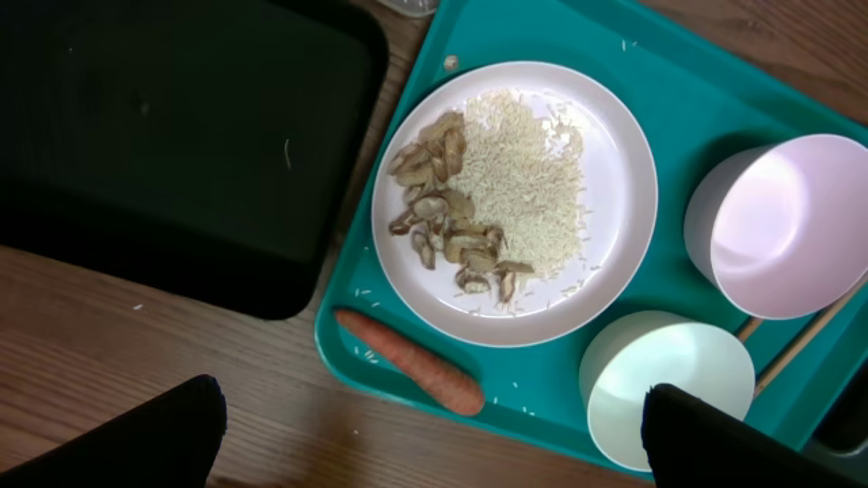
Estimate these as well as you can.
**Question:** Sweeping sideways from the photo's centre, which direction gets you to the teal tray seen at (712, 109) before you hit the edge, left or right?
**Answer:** Right

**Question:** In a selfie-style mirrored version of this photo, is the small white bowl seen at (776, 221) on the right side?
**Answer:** No

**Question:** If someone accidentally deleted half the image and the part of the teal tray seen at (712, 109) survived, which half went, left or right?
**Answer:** Left

